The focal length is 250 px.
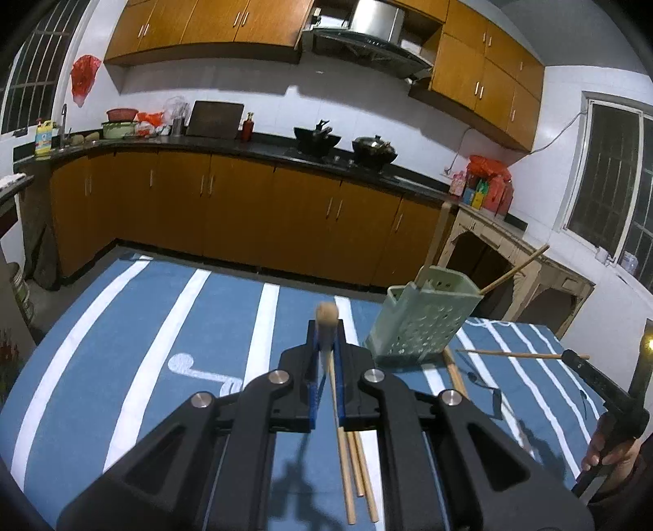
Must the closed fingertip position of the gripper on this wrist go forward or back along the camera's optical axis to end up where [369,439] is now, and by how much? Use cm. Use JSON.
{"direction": "forward", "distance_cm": 10.8}

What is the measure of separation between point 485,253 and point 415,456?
2040 millimetres

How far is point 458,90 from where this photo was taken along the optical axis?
4.160 ft

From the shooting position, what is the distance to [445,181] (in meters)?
1.971

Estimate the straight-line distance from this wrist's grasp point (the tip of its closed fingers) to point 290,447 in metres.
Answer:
0.179

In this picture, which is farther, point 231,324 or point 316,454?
point 231,324

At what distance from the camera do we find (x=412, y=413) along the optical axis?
0.061 m

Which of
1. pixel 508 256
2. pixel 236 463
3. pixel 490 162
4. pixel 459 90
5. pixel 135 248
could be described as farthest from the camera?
pixel 490 162

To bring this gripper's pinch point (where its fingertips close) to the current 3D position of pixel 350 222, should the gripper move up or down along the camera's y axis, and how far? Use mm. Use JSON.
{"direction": "up", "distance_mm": 304}

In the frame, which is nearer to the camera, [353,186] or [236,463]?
[236,463]

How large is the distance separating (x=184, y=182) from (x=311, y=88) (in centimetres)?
116.0

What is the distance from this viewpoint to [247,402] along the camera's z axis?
0.214ft

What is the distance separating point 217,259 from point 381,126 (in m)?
1.585

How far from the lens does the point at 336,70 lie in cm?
149.9

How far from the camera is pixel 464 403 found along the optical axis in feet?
0.203

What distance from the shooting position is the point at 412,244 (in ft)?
5.289

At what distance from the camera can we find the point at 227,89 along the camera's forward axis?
148.9 centimetres

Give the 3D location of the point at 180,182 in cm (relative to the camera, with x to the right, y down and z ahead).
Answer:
(-88.6, -51.1, 128.3)

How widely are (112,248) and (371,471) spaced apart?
81.06 inches

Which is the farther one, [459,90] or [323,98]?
[323,98]

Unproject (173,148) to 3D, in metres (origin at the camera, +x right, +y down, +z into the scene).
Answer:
(-0.912, -0.709, 1.176)

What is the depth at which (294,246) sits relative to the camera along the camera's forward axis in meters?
1.559

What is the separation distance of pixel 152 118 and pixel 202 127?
49.6cm

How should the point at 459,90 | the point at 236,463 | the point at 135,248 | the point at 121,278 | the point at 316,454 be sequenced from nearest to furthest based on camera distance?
the point at 236,463
the point at 316,454
the point at 121,278
the point at 459,90
the point at 135,248

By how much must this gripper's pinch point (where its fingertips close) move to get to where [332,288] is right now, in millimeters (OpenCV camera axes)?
(45, 114, 1603)

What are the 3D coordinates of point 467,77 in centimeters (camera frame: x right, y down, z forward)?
(102.5, -137.1, 121.1)

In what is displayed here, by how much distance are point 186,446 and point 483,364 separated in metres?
0.517
